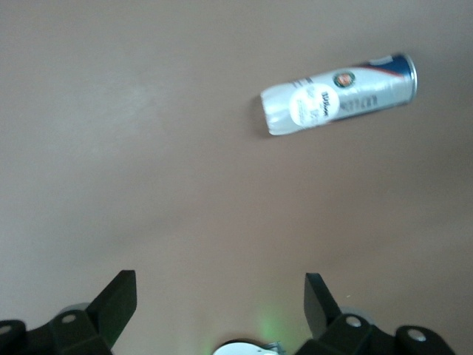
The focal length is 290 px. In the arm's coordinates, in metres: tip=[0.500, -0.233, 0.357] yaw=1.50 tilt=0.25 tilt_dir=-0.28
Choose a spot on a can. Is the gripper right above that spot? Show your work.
Can: pixel (383, 83)
Where the gripper would land: (242, 148)
Error right in the picture: about 0.198 m
Error up in the picture: about 0.107 m
Picture right, in the arm's axes = (cos(yaw), sin(yaw)) = (cos(1.50), sin(1.50)) = (0.071, 0.997)
Picture up, in the arm's axes = (-sin(yaw), cos(yaw)) = (-0.997, 0.071)
Move = error right * picture right + error up * picture up = 0.198 * (0.071, 0.997) + 0.107 * (-0.997, 0.071) = (-0.093, 0.205) m
New position = tip + move = (0.500, -0.233) + (-0.093, 0.205) = (0.407, -0.028) m
Length of the move = sqrt((-0.093)^2 + 0.205^2) = 0.225 m
Lined up (within 0.02 m)? 0.225 >= 0.02, so no
